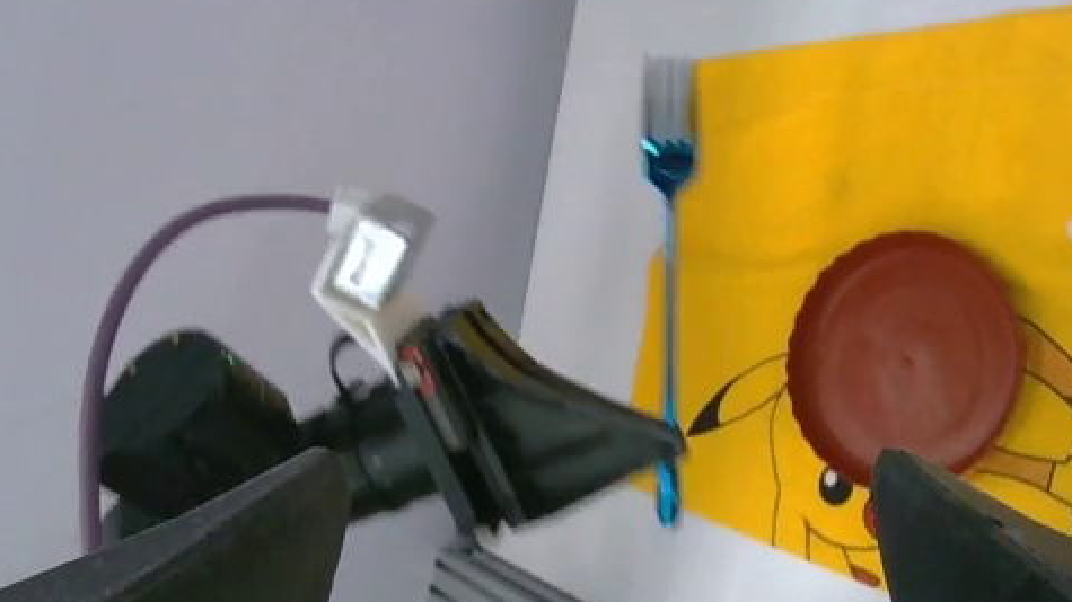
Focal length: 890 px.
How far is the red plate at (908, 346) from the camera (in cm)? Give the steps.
Real span ≈ 16.6 cm
Edges: (788, 371), (1022, 337)
Span in the image = √((1022 - 788)² + (371 - 337)²) = 236 px
Depth = focal length × real span / span in the image = 890 × 16.6 / 236 = 62.6 cm
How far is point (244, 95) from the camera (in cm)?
79.7
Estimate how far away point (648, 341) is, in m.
0.783
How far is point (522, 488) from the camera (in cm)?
39.9
